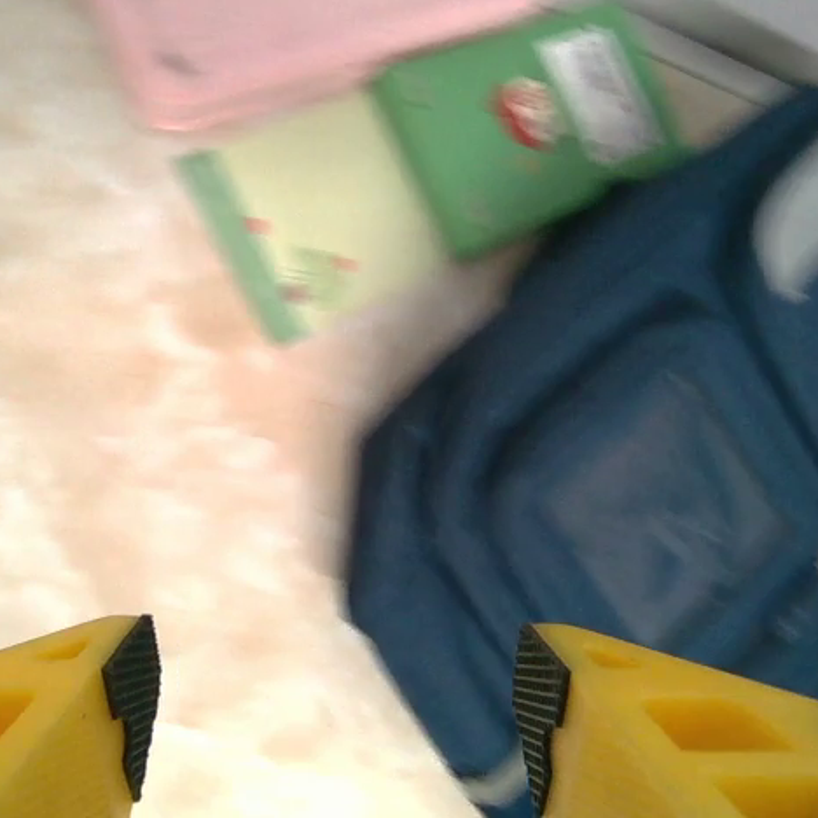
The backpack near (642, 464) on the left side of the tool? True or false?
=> false
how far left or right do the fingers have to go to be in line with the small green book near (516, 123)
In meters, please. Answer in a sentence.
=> Laterally, the small green book near (516, 123) lies away from the gripper tips by 0.083 meters to the right.
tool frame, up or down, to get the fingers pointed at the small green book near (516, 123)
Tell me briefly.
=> The gripper should go up.
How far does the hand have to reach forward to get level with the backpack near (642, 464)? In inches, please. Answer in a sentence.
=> The approach depth from the fingertips to the backpack near (642, 464) is about 5.7 inches.
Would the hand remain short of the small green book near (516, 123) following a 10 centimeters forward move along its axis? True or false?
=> true
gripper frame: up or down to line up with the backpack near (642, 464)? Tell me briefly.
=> Move down.
